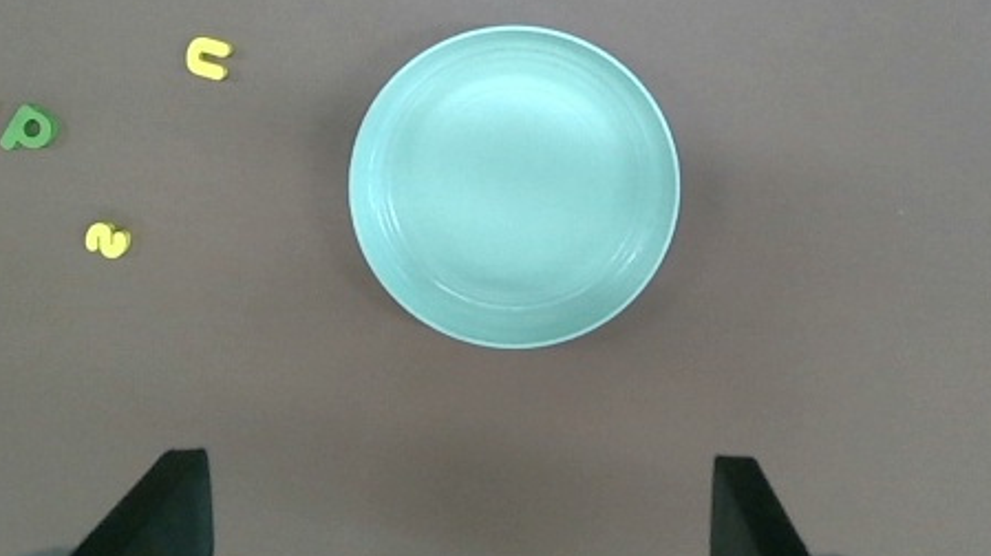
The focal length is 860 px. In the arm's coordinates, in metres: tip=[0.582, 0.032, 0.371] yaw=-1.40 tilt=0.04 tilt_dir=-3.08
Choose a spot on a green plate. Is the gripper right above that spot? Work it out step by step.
Green plate: pixel (515, 186)
Going straight down, the gripper lands at: (506, 167)
Gap right in the image ≈ 0.006 m
Gap up in the image ≈ -0.012 m
Image right, in the arm's axes = (cos(yaw), sin(yaw)) = (cos(-1.40), sin(-1.40)) = (0.170, -0.985)
Image up, in the arm's axes = (-sin(yaw), cos(yaw)) = (0.985, 0.170)
Move = gap right × image right + gap up × image up = 0.006 × (0.170, -0.985) + (-0.012) × (0.985, 0.170) = (-0.011, -0.008) m
Target = tip + move = (0.582, 0.032) + (-0.011, -0.008) = (0.571, 0.024) m
Distance to move = √((-0.011)² + (-0.008)²) = 0.014 m
Lined up (within 0.02 m)? 0.014 < 0.02, so yes
